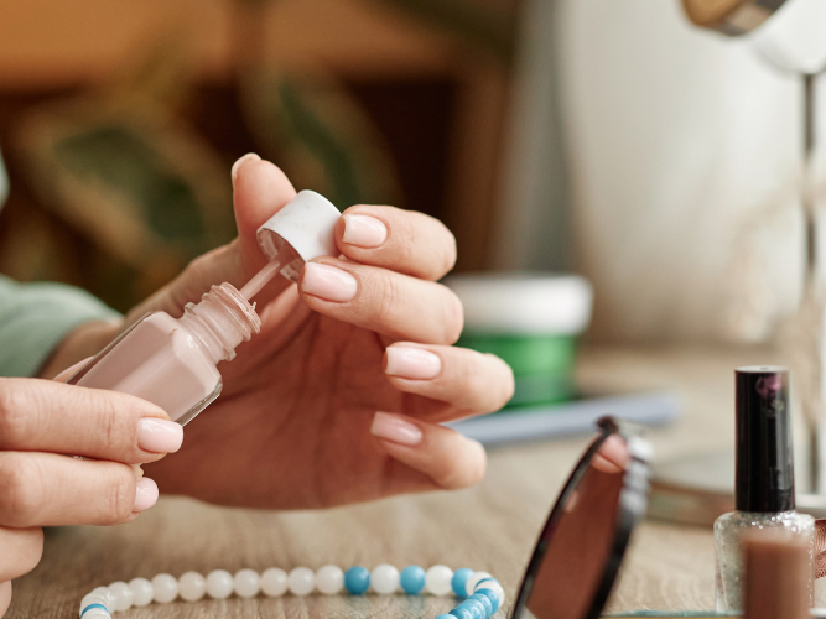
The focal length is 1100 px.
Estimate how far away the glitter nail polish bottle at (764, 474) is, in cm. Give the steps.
Endpoints: (741, 367), (741, 610)
Physical size ≈ 8.7 cm
Size in pixels = 610 − 367 = 243 px
Depth = focal length × physical size ÷ size in pixels = 1100 × 8.7 ÷ 243 = 39.4 cm
